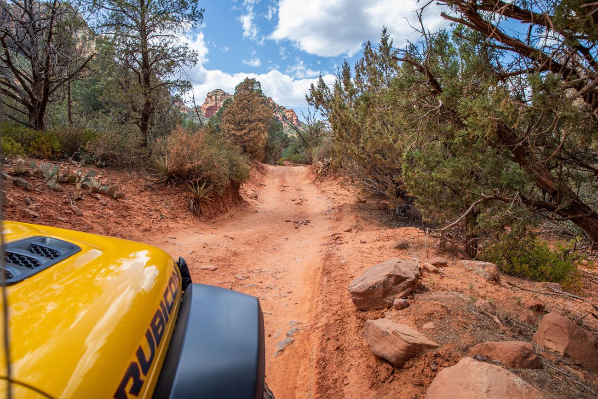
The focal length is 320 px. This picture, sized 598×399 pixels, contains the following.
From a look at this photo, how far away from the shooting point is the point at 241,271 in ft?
18.6

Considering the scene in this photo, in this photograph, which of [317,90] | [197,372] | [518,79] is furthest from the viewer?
[317,90]

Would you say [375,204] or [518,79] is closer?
[518,79]

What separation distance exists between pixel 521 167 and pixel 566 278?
351cm

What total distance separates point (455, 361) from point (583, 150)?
2.78m

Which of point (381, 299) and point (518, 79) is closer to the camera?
point (518, 79)

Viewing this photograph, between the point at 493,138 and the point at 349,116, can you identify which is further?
the point at 349,116

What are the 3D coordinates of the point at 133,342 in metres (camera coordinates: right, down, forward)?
(-0.60, 0.51, 1.17)

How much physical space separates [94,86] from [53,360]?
62.7 ft

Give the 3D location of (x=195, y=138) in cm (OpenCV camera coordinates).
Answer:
(-312, -182, 976)

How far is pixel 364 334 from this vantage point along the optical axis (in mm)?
3346

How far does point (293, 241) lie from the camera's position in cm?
823

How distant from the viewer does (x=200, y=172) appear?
976cm

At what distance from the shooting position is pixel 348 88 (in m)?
12.5

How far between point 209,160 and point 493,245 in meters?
7.84

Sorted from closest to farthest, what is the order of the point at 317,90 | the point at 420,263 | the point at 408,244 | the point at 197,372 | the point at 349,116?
the point at 197,372, the point at 420,263, the point at 408,244, the point at 349,116, the point at 317,90

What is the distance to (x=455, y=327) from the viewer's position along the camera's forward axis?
3.07 meters

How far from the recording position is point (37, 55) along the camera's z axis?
8.74m

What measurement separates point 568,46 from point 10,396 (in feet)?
11.6

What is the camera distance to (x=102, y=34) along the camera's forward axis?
397 inches

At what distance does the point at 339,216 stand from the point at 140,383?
9726 mm

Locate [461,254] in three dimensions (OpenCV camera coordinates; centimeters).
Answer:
(306, 103, 612)

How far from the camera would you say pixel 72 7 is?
915 cm
